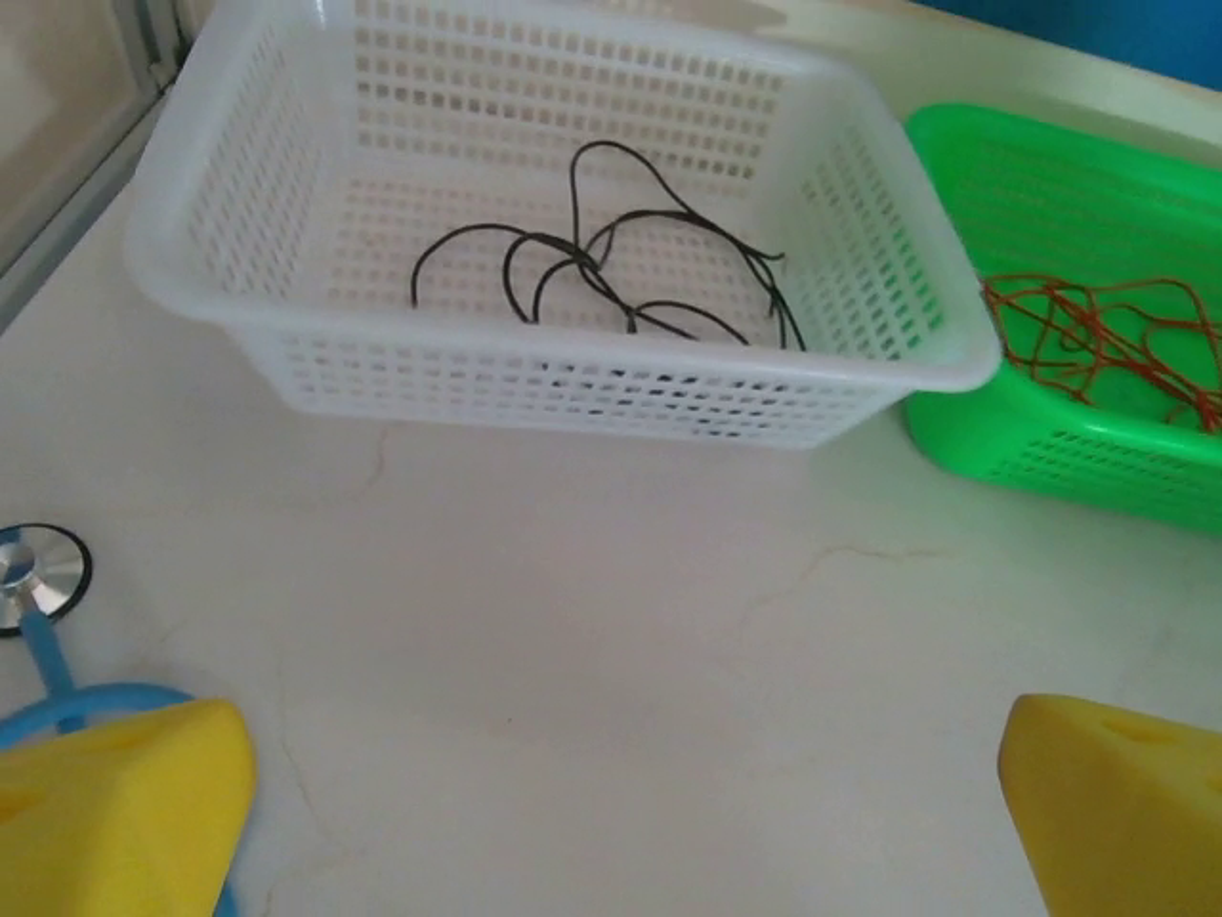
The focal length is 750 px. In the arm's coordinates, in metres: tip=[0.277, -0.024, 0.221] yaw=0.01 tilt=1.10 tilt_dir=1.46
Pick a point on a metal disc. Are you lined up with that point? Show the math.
Metal disc: pixel (39, 575)
Where the gripper would land, going straight down: (484, 908)
Offset right in the picture ≈ -0.177 m
Offset up in the picture ≈ 0.103 m
Picture right, in the arm's axes = (cos(yaw), sin(yaw)) = (cos(0.01), sin(0.01)) = (1.000, 0.010)
Picture up, in the arm's axes = (-sin(yaw), cos(yaw)) = (-0.010, 1.000)
Move = offset right × picture right + offset up × picture up = -0.177 × (1.000, 0.010) + 0.103 × (-0.010, 1.000) = (-0.178, 0.101) m
Target = tip + move = (0.277, -0.024) + (-0.178, 0.101) = (0.099, 0.077) m
Length of the move = √((-0.178)² + 0.101²) = 0.205 m
Lined up (within 0.02 m)? 0.205 ≥ 0.02, so no
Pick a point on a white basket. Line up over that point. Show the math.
White basket: pixel (556, 392)
Where the gripper would land, going straight down: (484, 908)
Offset right in the picture ≈ 0.008 m
Offset up in the picture ≈ 0.191 m
Picture right, in the arm's axes = (cos(yaw), sin(yaw)) = (cos(0.01), sin(0.01)) = (1.000, 0.010)
Picture up, in the arm's axes = (-sin(yaw), cos(yaw)) = (-0.010, 1.000)
Move = offset right × picture right + offset up × picture up = 0.008 × (1.000, 0.010) + 0.191 × (-0.010, 1.000) = (0.006, 0.191) m
Target = tip + move = (0.277, -0.024) + (0.006, 0.191) = (0.283, 0.167) m
Length of the move = √(0.006² + 0.191²) = 0.191 m
Lined up before moving (within 0.02 m)? 0.191 ≥ 0.02, so no
